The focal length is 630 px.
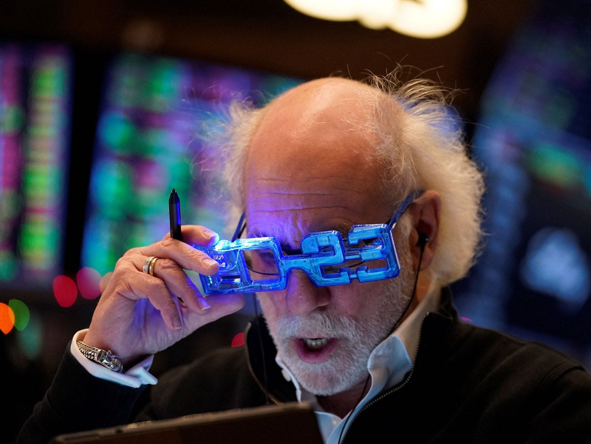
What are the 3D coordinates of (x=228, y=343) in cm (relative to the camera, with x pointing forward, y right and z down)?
(338, -36, 66)

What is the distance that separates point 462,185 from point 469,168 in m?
0.21

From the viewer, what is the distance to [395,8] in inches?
130

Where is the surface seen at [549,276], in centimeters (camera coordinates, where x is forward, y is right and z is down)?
(354, 143, 31)

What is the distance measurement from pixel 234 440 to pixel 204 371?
1.08 metres

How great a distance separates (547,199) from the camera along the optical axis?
11.7 feet

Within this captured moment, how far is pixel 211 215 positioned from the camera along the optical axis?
359 centimetres

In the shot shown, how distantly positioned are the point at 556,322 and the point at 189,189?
2209mm

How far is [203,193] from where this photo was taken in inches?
140

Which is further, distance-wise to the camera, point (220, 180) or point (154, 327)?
point (220, 180)

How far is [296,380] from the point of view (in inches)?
69.4

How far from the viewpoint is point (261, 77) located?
3523 mm

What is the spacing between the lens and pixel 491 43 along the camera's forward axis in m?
3.49

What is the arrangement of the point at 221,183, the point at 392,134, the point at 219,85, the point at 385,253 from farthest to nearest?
the point at 219,85
the point at 221,183
the point at 392,134
the point at 385,253

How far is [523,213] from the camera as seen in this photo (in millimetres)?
3590

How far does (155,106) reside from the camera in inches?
138

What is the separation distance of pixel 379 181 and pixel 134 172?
2.16 m

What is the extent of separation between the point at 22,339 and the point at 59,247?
25.1 inches

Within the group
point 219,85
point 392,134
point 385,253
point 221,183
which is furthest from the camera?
point 219,85

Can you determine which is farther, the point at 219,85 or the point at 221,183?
the point at 219,85

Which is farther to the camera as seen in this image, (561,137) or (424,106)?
(561,137)

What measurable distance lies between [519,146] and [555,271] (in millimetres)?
730

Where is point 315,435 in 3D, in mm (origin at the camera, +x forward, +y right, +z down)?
(954, 31, 323)
